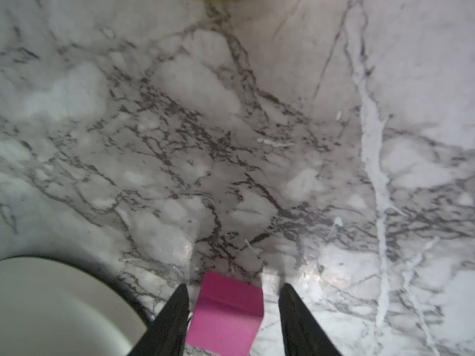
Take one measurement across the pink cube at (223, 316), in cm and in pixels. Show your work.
True size ≈ 2.9 cm
Opposite edges: (195, 307), (259, 328)
Apparent size = sqrt((259 - 195)^2 + (328 - 307)^2) = 67 px
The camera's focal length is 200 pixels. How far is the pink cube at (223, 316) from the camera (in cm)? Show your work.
Distance from the camera = focal length * true size / apparent size = 200 * 2.9 / 67 = 8.7 cm
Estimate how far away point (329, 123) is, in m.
0.076
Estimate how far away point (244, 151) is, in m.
0.082
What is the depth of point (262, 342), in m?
0.110
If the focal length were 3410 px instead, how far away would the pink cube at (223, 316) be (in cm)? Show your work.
Distance from the camera = focal length * true size / apparent size = 3410 * 2.9 / 67 = 147.6 cm
